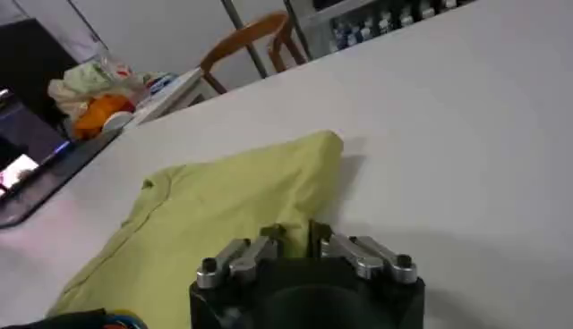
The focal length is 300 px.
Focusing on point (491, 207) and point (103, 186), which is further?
point (103, 186)

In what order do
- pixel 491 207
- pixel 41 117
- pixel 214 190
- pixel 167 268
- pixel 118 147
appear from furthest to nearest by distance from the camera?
pixel 41 117 → pixel 118 147 → pixel 214 190 → pixel 167 268 → pixel 491 207

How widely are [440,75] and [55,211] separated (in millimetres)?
711

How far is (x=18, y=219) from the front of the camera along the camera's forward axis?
62.9cm

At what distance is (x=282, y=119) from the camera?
41.4 centimetres

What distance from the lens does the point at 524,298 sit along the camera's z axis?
14.0cm

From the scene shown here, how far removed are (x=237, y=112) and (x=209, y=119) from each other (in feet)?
0.24

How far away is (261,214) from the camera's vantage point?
0.27 meters

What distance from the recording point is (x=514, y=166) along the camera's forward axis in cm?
19.5

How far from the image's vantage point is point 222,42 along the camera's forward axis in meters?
1.68

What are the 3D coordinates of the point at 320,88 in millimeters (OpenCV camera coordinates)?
(45, -120, 434)

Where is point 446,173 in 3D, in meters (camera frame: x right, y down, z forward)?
(0.114, 0.003, 0.216)

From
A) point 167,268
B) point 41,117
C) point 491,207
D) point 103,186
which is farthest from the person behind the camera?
point 41,117

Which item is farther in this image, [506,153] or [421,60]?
[421,60]

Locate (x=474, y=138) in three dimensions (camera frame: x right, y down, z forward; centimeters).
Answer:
(14.4, -2.5, 23.0)

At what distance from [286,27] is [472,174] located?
1.29 metres

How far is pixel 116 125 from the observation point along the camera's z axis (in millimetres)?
930

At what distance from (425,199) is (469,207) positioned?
0.092ft

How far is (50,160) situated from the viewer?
0.90 meters

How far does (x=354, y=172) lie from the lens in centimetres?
26.3

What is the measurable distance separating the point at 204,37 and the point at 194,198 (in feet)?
6.63

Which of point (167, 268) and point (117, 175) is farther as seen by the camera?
point (117, 175)

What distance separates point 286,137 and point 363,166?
13.0 centimetres
